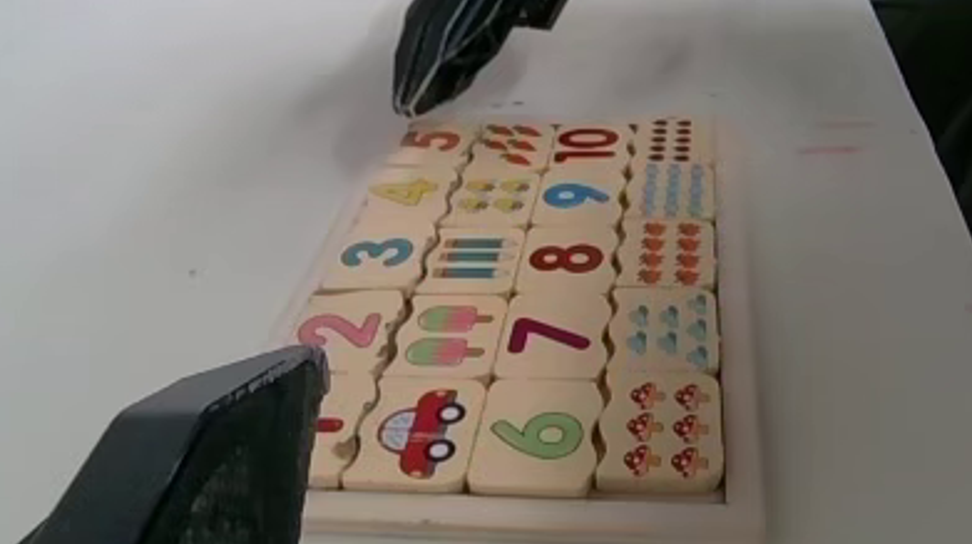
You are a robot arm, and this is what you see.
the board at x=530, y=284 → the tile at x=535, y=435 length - 6.1 centimeters.
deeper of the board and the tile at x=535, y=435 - The board.
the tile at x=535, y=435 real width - 2.6 centimeters.
